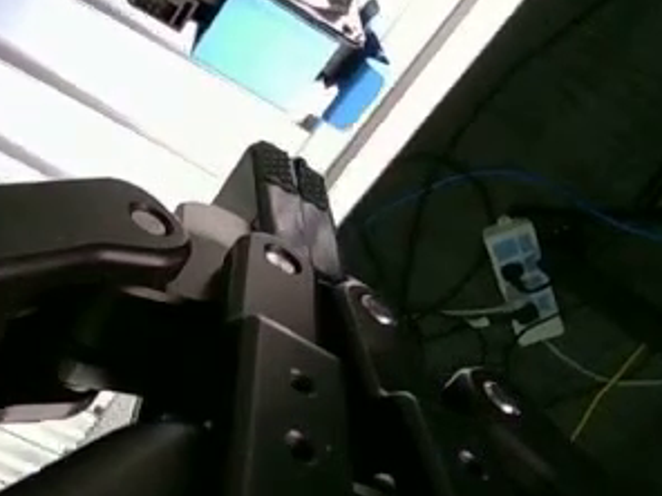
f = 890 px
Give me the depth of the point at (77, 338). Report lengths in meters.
It's roughly 0.107 meters from the lens.

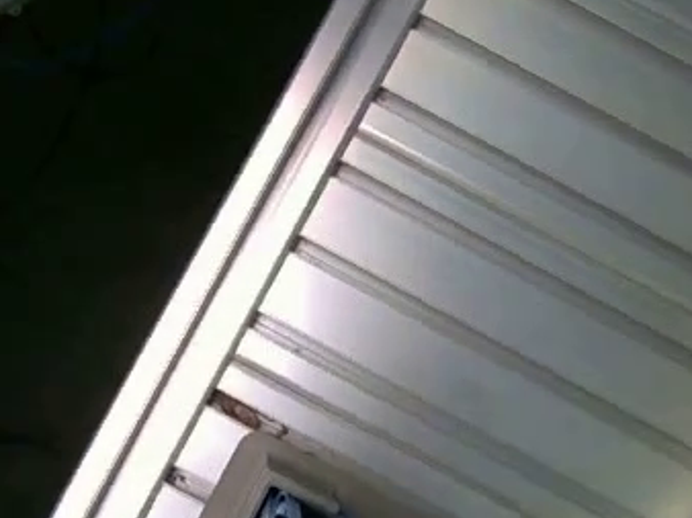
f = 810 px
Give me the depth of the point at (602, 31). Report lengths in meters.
It's roughly 0.399 meters from the lens.

